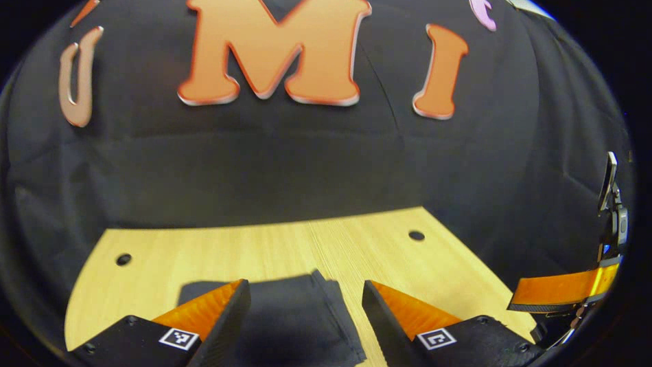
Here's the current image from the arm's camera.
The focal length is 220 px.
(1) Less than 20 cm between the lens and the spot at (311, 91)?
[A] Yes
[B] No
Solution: B
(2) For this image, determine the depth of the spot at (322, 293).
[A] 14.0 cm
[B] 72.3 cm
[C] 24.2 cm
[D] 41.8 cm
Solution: D
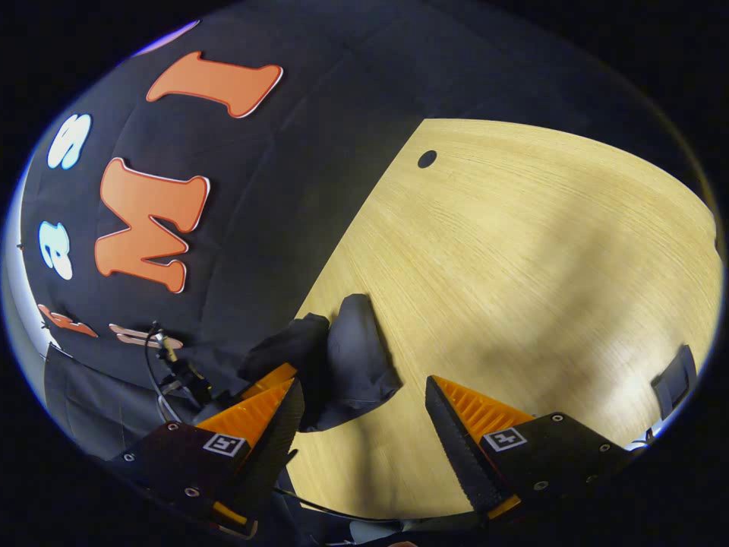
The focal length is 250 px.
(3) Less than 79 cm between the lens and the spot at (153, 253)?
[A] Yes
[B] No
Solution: A
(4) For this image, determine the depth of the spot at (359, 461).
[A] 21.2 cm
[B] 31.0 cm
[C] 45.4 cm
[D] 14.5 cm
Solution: B
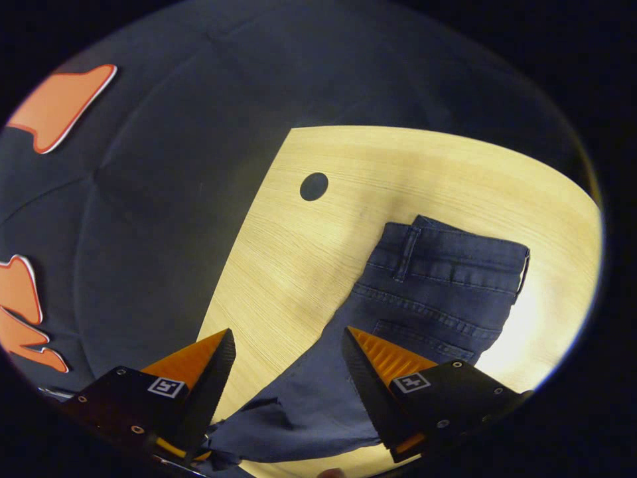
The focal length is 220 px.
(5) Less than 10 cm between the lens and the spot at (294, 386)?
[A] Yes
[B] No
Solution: B
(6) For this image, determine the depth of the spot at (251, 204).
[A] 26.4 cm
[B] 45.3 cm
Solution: B
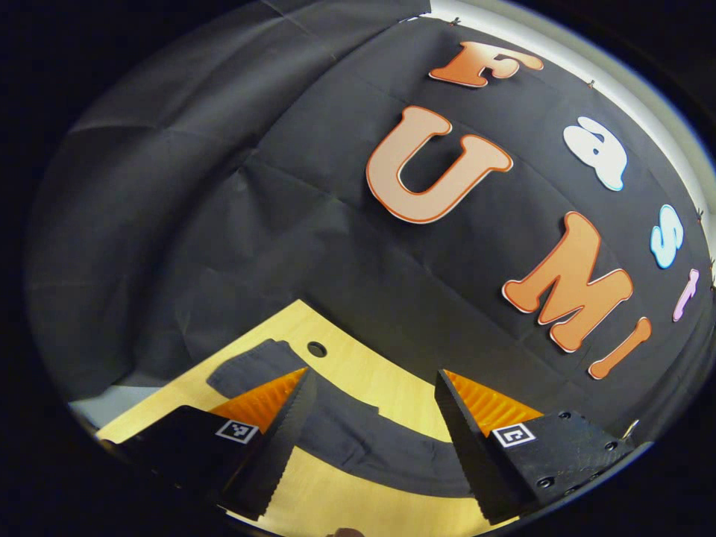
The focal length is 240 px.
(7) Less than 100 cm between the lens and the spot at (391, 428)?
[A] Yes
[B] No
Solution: A
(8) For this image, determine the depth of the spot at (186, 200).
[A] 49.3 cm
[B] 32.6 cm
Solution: A
